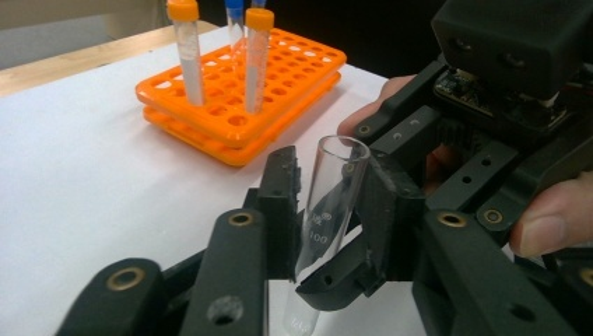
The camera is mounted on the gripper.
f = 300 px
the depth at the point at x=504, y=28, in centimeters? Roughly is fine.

It's 10 cm away.

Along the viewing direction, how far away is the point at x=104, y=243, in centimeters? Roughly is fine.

Roughly 21 cm.

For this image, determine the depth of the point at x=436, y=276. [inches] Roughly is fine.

Depth: 3 in.

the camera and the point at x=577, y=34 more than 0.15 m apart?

no

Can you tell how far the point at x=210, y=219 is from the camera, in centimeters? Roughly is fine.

Estimated at 24 cm.

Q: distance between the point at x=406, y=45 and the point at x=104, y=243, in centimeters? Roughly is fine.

Estimated: 99 cm.

